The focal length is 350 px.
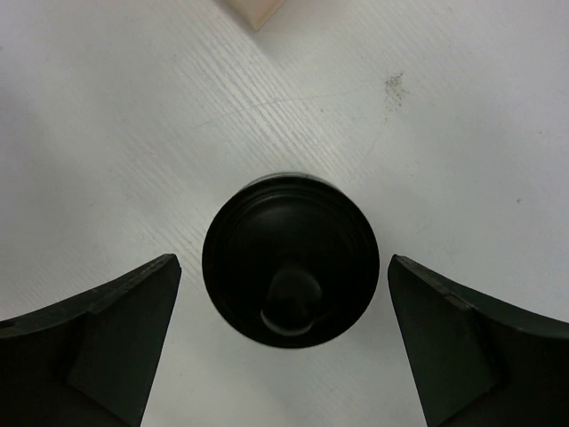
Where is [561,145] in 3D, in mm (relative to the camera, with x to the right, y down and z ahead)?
(176, -42, 217)

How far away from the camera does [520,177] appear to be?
0.721ft

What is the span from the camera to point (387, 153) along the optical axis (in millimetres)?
220

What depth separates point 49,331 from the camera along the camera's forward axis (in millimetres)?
71

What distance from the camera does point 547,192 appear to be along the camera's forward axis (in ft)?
0.723

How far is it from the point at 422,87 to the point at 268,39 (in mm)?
99

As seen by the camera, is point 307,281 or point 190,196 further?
point 190,196

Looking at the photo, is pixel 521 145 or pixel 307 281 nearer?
pixel 307 281

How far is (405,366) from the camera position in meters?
0.234

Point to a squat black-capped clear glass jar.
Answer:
(285, 260)

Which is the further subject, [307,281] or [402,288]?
[402,288]

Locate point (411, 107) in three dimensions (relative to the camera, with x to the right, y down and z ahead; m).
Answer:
(0.081, -0.065, 0.217)

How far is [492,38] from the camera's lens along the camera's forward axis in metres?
0.211

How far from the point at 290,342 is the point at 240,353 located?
12.7 centimetres

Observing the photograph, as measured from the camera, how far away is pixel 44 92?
0.220 metres

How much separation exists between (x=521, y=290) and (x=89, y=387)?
0.250 meters

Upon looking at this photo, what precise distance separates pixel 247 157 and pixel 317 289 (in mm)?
147

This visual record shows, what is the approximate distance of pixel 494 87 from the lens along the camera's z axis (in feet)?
0.704
